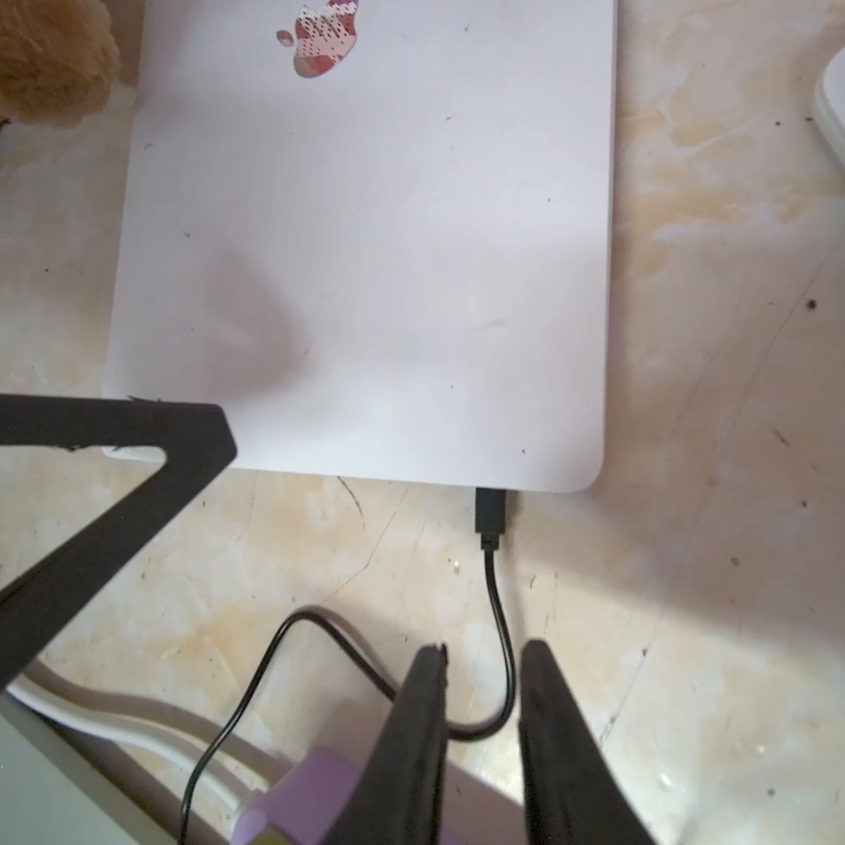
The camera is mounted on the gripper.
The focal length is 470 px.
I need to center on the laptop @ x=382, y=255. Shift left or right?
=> Pretty sure it's left.
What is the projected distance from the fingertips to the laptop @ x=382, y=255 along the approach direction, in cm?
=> Estimated 10.4 cm.
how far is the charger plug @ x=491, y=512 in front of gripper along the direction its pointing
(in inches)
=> Close to 2.2 in.
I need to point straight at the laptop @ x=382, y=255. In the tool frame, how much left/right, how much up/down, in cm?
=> Move 3.3 cm to the left and 6.1 cm up.
